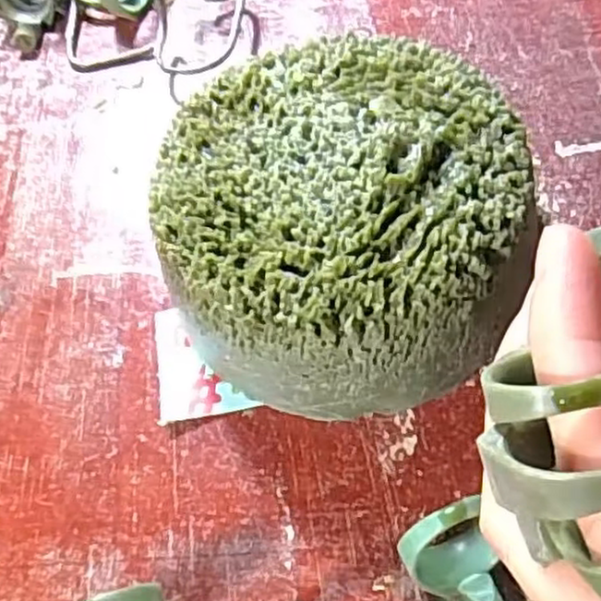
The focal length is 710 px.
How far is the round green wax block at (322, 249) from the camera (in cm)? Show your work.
Edges: (149, 225), (542, 225)
Real size ≈ 11.1 cm
Apparent size = 542 − 149 = 393 px
Depth = focal length × real size / apparent size = 710 × 11.1 / 393 = 20.1 cm
